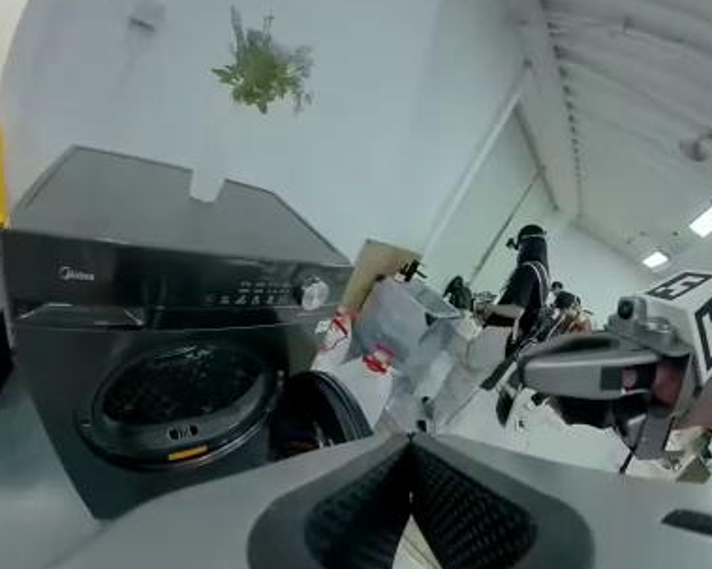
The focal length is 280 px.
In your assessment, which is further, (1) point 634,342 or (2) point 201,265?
(2) point 201,265

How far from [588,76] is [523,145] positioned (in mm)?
1041

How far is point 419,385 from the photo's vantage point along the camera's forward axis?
2222mm

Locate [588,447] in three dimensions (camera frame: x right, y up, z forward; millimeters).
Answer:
(2470, -1795, 2133)

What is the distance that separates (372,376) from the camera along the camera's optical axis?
1099 mm

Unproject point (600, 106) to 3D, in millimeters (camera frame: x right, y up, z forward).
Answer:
(1952, 1565, 1612)

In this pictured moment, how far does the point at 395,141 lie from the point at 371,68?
0.397 m

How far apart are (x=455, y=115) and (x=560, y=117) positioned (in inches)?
63.66

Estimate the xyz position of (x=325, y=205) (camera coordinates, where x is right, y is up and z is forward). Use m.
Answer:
(-0.149, 0.380, 1.360)

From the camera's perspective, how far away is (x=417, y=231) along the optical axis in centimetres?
192.8

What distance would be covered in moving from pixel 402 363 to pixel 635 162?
116.92 inches

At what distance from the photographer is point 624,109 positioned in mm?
1414

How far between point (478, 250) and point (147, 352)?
127.38 inches

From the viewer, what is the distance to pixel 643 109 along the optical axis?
1245 millimetres

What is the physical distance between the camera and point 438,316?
162.6 centimetres

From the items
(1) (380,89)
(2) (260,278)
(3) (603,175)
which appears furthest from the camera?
(3) (603,175)

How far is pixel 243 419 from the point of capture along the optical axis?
68.6 centimetres

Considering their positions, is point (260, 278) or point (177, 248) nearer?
point (177, 248)

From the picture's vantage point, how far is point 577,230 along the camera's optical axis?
4.186 m

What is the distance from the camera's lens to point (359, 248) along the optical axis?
65.85 inches

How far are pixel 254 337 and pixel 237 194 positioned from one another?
39.2cm

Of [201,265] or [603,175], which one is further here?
[603,175]

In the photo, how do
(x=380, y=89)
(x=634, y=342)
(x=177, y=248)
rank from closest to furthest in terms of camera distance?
(x=634, y=342), (x=177, y=248), (x=380, y=89)
